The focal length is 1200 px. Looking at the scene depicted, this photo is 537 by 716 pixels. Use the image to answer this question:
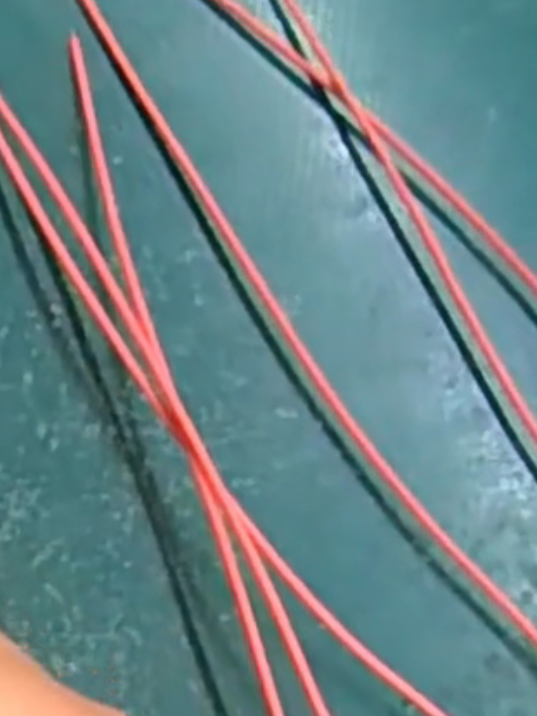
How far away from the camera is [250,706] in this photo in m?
0.16

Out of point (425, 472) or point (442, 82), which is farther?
point (442, 82)

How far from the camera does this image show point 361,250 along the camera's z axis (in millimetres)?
181

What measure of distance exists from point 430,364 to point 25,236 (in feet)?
0.20

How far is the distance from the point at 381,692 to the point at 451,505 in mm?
28

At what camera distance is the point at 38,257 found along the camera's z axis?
6.91 inches

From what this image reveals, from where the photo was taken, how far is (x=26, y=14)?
0.19 meters

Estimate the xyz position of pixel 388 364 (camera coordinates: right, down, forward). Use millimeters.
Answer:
(18, 1, 177)

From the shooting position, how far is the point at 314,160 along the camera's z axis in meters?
0.18

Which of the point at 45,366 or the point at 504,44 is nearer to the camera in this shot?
the point at 45,366

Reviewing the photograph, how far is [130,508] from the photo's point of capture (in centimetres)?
16.4

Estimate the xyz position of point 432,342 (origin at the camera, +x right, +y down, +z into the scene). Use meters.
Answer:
(0.024, -0.002, 0.178)

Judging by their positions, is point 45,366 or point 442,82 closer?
point 45,366

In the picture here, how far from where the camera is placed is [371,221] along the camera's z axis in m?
0.18

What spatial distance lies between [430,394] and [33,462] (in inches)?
2.27

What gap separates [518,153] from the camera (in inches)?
7.43

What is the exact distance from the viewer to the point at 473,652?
16.1cm

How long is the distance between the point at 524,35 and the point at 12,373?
97 mm

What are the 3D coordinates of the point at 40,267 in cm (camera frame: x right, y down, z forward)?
(-3.3, -1.3, 17.5)

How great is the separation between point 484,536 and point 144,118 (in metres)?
0.08

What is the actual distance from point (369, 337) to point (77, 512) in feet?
0.16
